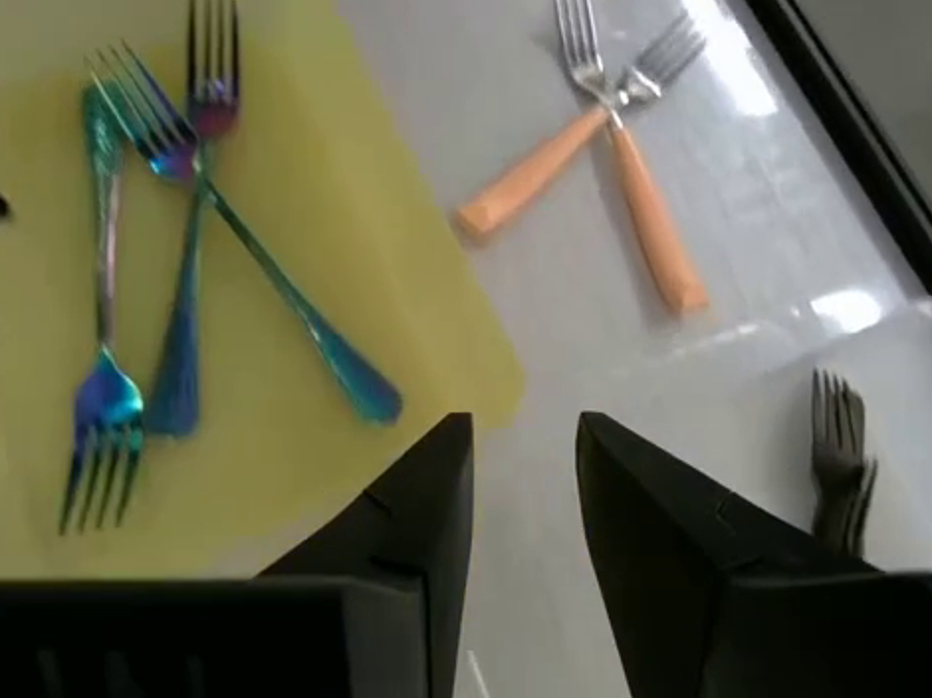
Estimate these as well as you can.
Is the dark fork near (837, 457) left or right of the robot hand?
right
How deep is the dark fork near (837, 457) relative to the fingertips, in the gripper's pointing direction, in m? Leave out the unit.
0.180
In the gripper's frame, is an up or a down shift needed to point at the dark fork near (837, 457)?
down
